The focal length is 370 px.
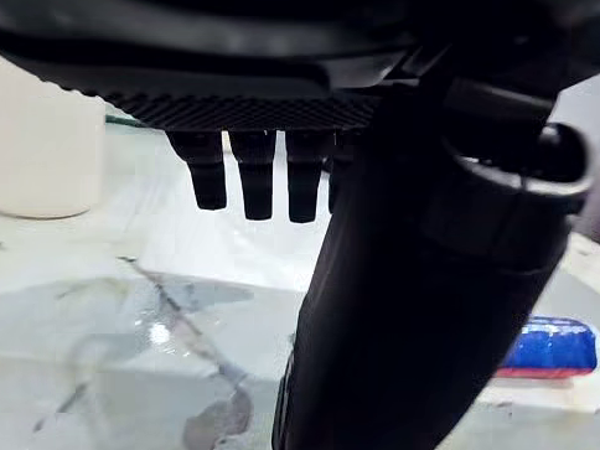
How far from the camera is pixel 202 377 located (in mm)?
174

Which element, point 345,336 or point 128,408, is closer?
point 345,336

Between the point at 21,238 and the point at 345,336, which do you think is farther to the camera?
the point at 21,238

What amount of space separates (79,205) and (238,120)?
0.240 m

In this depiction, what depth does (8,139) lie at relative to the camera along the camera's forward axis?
238 millimetres

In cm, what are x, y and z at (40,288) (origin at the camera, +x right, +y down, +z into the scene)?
(-13.8, 3.4, 20.4)

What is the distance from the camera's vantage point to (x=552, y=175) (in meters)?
0.046

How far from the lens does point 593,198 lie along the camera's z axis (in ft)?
2.405

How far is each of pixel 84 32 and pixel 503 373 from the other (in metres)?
0.244

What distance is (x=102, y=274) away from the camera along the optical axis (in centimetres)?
22.5

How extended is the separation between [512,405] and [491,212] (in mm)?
209

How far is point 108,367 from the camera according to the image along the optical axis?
16.8 centimetres

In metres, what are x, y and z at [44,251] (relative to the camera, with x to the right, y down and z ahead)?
(-0.156, 0.016, 0.235)

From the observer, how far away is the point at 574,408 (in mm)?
205

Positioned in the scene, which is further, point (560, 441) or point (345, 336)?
point (560, 441)

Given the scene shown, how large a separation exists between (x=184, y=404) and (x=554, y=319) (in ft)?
0.708

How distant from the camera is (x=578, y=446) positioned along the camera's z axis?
8.49 inches
